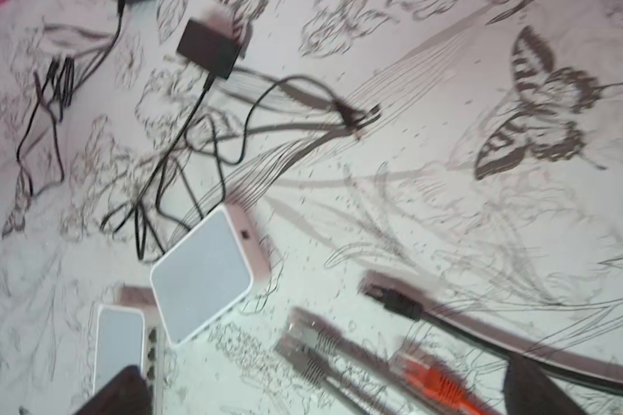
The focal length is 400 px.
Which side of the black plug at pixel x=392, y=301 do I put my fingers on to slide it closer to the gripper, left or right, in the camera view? right
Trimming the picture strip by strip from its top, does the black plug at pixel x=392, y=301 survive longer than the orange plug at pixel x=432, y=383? no
